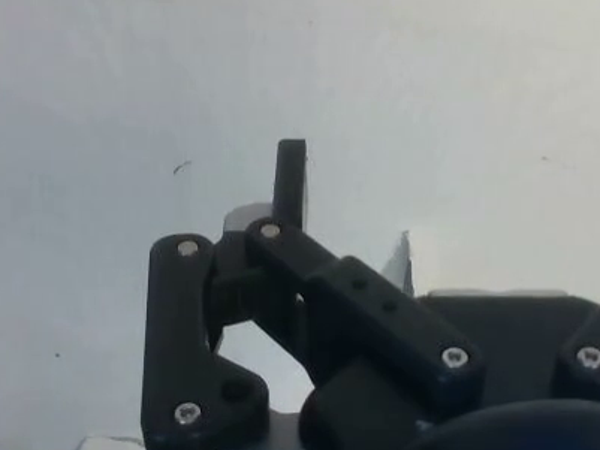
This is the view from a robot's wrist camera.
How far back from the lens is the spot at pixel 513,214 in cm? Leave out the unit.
60.0

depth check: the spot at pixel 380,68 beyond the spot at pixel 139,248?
no

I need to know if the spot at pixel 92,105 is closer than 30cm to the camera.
no

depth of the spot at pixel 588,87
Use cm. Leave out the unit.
53.4

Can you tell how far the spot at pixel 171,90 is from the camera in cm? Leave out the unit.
54.6

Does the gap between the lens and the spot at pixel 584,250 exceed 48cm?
yes

